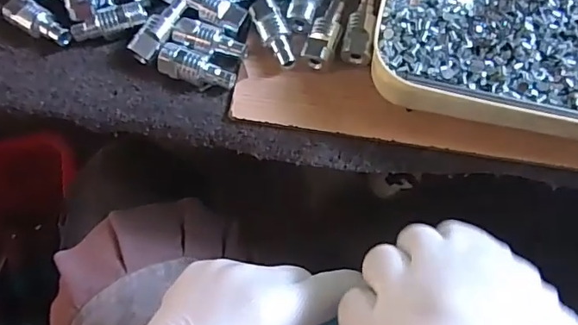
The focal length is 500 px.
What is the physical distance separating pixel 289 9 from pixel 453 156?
0.485 feet

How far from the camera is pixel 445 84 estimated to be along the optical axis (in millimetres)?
291

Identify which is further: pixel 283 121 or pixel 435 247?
pixel 283 121

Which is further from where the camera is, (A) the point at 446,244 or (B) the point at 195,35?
(B) the point at 195,35

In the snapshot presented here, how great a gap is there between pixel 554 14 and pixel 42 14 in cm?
35.0

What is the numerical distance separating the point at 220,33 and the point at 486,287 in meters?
0.231

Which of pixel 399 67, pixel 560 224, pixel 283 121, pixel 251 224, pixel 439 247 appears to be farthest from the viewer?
pixel 251 224

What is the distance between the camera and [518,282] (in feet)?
0.699

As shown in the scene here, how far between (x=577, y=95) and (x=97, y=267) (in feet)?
1.317

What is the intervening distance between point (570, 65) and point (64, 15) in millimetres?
340

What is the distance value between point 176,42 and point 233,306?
18.2cm

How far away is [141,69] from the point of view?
341 mm

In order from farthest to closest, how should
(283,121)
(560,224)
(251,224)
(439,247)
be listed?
(251,224) → (560,224) → (283,121) → (439,247)

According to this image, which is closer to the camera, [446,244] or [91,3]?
[446,244]

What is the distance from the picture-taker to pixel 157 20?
13.33 inches

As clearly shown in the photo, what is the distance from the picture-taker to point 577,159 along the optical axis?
314 mm

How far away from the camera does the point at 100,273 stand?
0.450 metres

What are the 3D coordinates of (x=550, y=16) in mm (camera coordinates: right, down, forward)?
(170, -95, 313)

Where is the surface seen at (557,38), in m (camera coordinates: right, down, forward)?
(0.170, -0.079, 0.304)

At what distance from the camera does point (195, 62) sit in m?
0.326

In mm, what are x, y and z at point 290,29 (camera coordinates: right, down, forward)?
(1, -92, 334)

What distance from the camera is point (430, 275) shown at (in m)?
0.208

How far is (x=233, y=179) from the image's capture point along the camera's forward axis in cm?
56.2
